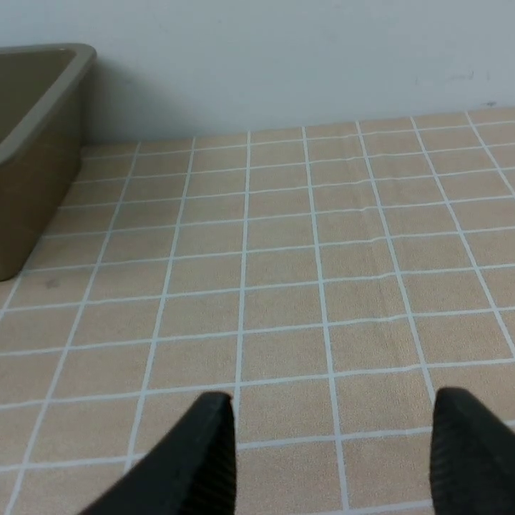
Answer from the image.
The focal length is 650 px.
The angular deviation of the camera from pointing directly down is 55 degrees.
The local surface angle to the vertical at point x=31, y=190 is 15 degrees.
